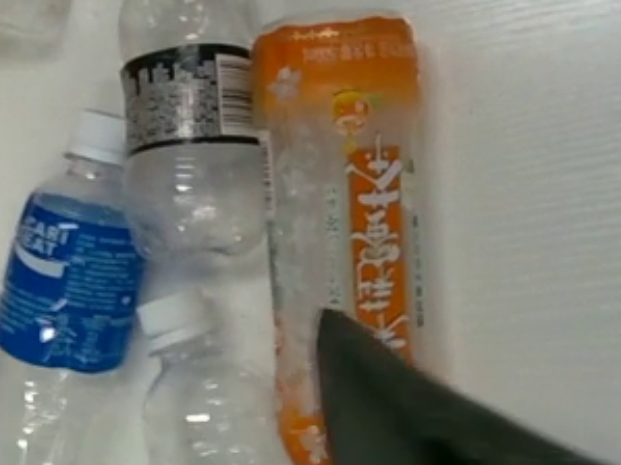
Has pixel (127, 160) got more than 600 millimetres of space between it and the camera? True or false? false
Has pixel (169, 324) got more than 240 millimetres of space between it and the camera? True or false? true
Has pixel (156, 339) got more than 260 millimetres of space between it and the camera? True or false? true
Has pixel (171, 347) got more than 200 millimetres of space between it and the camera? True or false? true
